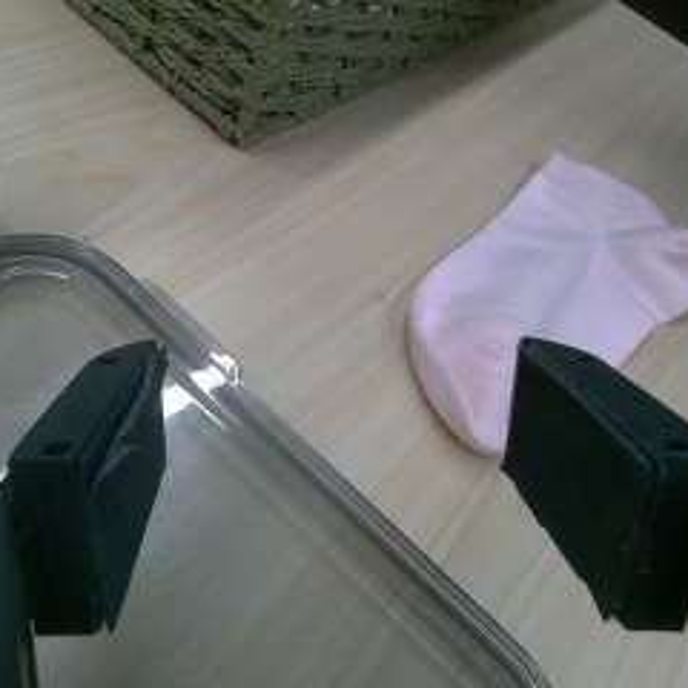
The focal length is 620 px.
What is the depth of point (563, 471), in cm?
8.5
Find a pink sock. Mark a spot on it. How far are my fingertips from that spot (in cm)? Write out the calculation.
Where the fingertips would meet: at (332, 385), depth ~ 11.4 cm
Pink sock: at (574, 273), depth ~ 25.5 cm
Forward = object depth - fingertip depth = 25.5 - 11.4 = 14.1 cm
Right of the fingertips ~ 11.2 cm
Down from the fingertips ~ -3.6 cm
Distance = sqrt(forward**2 + right**2 + down**2) = sqrt(14.1**2 + 11.2**2 + (-3.6)**2) = 18.4 cm
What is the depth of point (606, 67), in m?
0.378
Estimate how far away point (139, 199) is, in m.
0.210
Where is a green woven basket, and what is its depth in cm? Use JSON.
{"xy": [262, 61], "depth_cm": 20.8}
